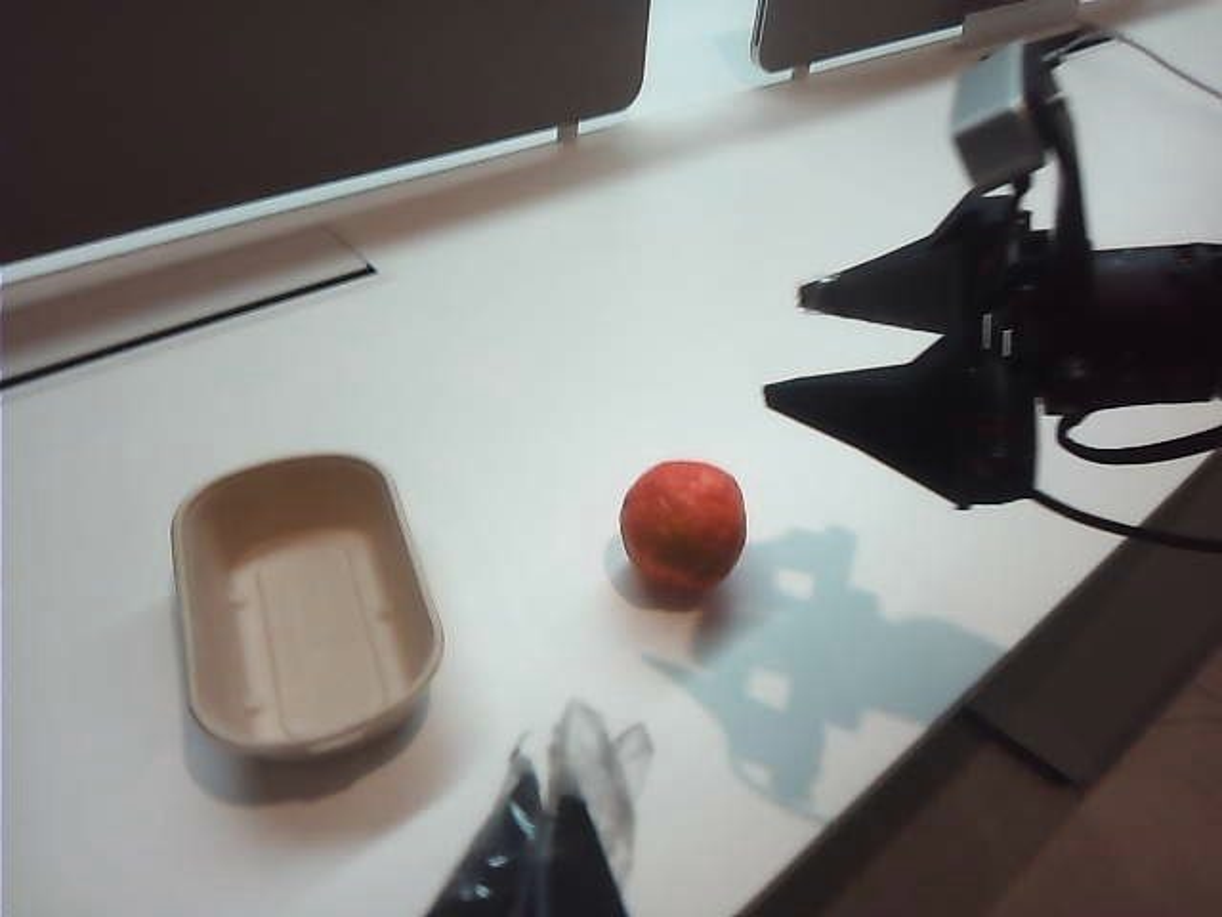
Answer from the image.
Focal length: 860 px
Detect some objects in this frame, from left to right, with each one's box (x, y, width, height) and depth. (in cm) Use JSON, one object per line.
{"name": "beige plastic tray", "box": [172, 455, 271, 303], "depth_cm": 47.1}
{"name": "red apple", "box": [621, 460, 126, 132], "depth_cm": 46.3}

